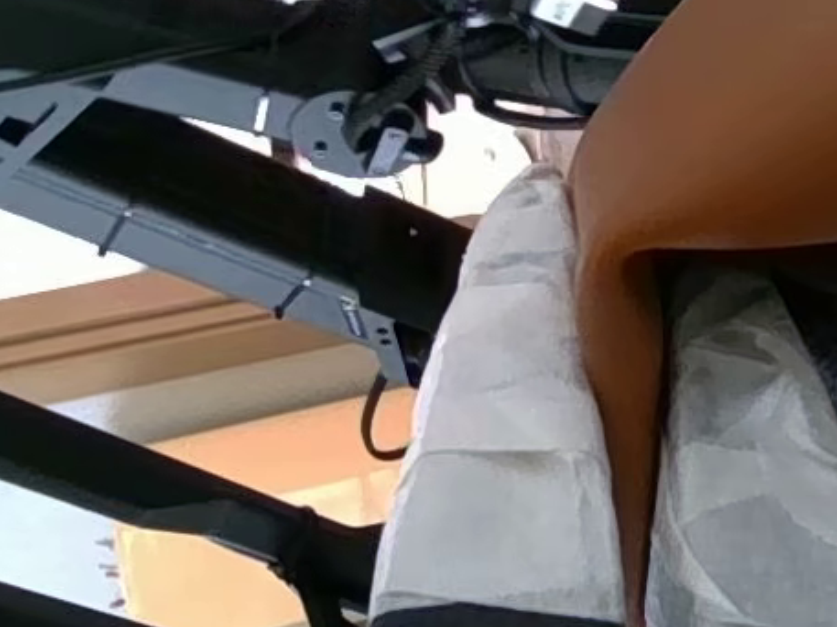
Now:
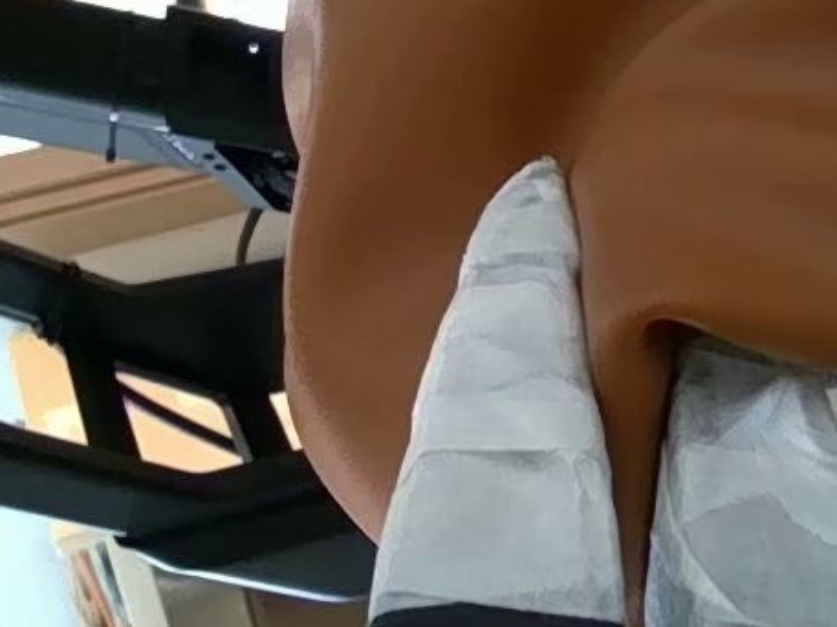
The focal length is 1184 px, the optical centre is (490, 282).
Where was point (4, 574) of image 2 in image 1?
out of view
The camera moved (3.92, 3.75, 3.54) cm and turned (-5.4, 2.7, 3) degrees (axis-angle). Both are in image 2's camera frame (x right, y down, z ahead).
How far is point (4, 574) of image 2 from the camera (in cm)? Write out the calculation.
Same point in image 1: out of view, so can't triangulate
Depth ~ 149.3 cm
